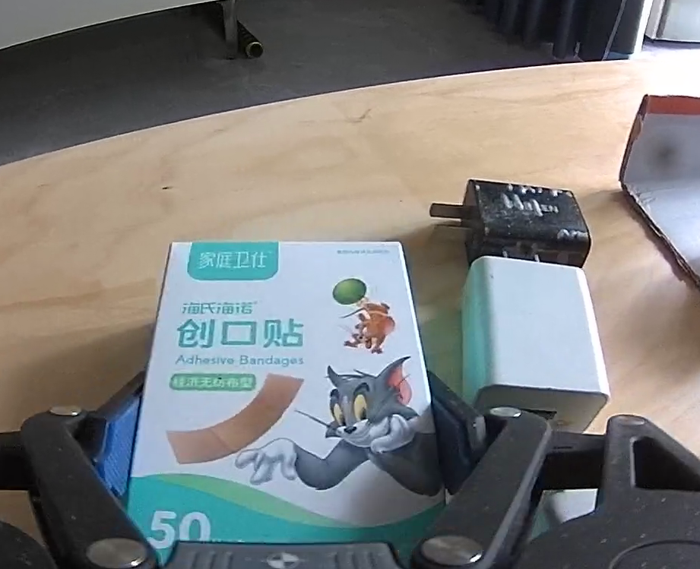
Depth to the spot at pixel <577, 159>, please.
I'd say 268 millimetres.
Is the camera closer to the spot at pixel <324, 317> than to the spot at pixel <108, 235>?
Yep.
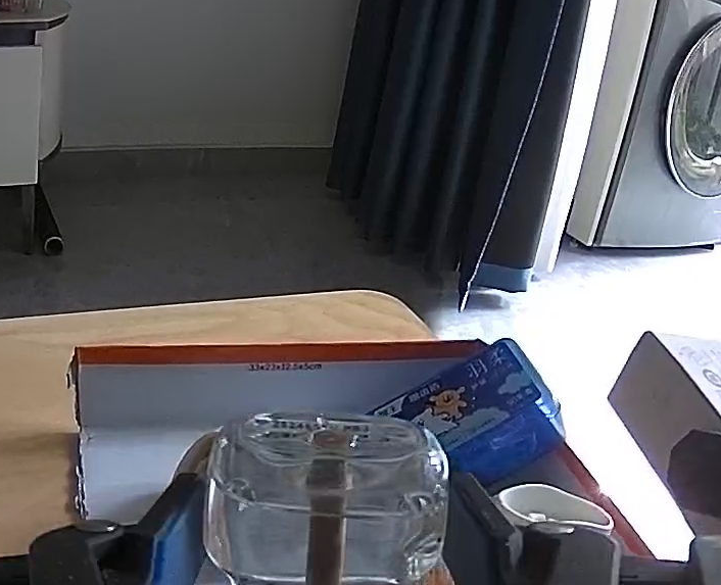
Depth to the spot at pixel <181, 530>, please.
I'd say 113 millimetres.
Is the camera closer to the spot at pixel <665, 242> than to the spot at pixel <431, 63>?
Nope.
